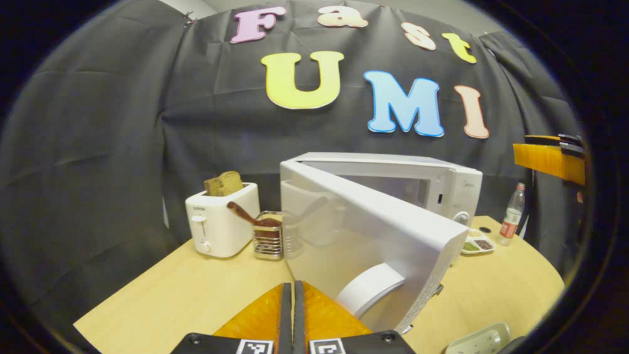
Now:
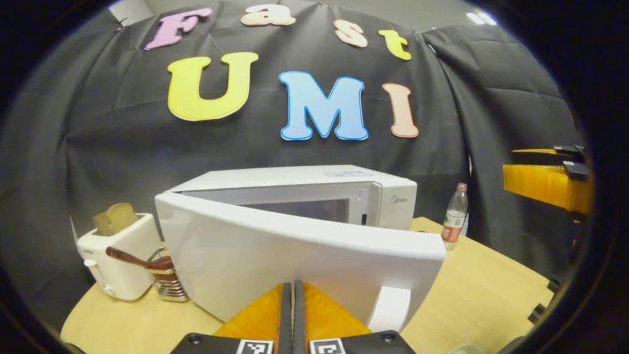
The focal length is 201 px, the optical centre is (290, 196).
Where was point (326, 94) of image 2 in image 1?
[406, 93]
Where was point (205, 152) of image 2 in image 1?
[302, 137]
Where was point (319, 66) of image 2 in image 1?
[396, 67]
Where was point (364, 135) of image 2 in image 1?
[440, 132]
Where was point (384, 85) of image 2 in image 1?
[456, 87]
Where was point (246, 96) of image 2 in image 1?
[338, 90]
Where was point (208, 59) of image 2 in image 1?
[298, 55]
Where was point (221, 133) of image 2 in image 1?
[314, 121]
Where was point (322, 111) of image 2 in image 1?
[403, 108]
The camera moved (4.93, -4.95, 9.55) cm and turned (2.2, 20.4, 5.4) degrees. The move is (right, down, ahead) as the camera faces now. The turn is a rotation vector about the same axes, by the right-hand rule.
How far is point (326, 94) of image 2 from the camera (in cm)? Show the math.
Same point in image 1: (406, 93)
Lens distortion: too large to triangulate
Depth by eye ≈ 68.7 cm
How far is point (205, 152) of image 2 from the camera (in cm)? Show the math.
Same point in image 1: (302, 137)
Lens distortion: too large to triangulate
Depth by eye ≈ 61.9 cm
